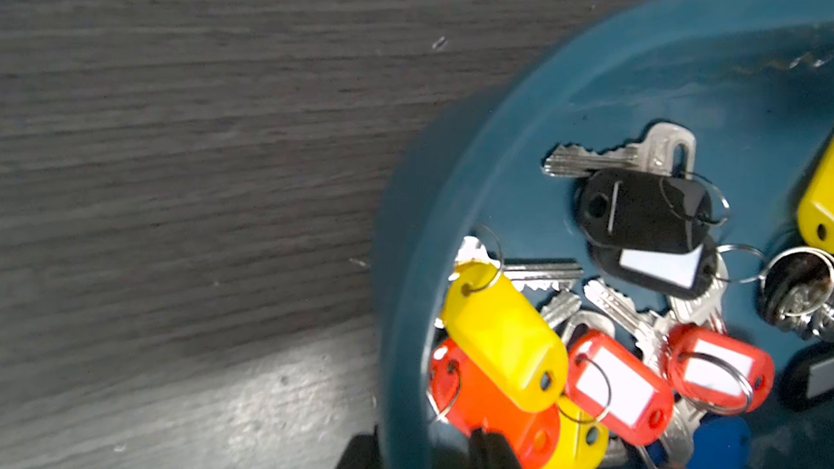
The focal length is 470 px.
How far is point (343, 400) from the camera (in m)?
0.125
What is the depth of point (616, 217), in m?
0.127
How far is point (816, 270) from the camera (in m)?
0.162
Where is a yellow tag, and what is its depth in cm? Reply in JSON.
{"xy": [833, 205], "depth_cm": 15.6}
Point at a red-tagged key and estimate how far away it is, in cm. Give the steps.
Position in the image: (609, 383)
Opposite edges: (594, 417), (640, 360)
Size in pixels = sqrt((640 - 594)^2 + (417 - 360)^2) = 73 px
Actual size ≈ 2.0 cm
Depth = focal length * actual size / size in pixels = 470 * 2.0 / 73 = 12.9 cm
